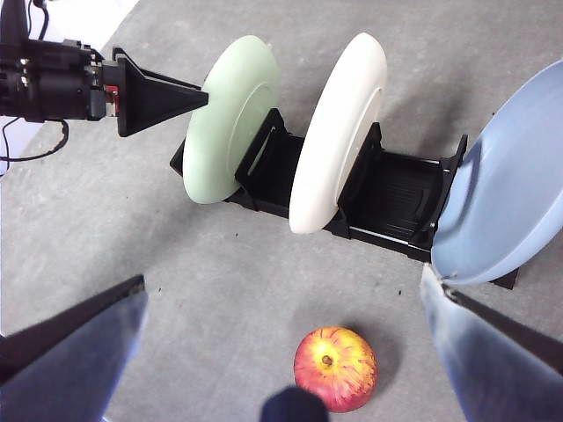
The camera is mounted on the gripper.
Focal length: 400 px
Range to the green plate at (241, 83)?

Roughly 393 millimeters from the viewpoint.

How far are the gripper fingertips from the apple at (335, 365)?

Approximately 237 millimeters.

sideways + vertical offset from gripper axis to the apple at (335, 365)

Go 41 millimeters to the right and 175 millimeters down.

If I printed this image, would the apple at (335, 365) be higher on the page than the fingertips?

No.

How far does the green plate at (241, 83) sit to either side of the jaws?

Something like 46 millimeters to the left.

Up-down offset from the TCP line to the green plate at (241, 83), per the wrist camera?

Should be 47 millimeters up.

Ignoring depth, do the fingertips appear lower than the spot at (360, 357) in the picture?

No.

